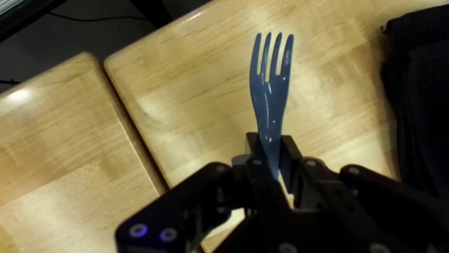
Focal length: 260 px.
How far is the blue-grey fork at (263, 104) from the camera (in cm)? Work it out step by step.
True size ≈ 2.1 cm
Endpoints: (252, 103), (285, 106)
Apparent size = √((285 - 252)² + (106 - 103)²) = 33 px
Depth = focal length × true size / apparent size = 260 × 2.1 / 33 = 16.5 cm
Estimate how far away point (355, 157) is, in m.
0.256
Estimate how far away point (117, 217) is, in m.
0.261
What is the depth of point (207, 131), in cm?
25.3
